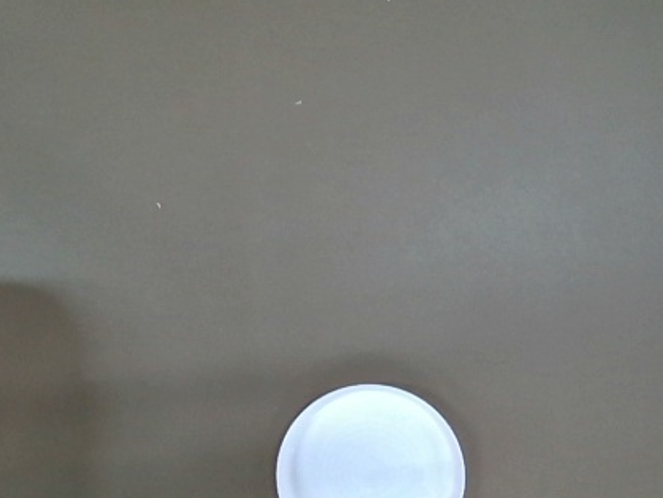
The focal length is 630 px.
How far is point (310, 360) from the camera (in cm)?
62.3
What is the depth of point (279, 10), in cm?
59.2
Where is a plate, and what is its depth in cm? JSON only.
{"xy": [370, 450], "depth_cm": 62.7}
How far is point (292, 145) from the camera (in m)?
0.60
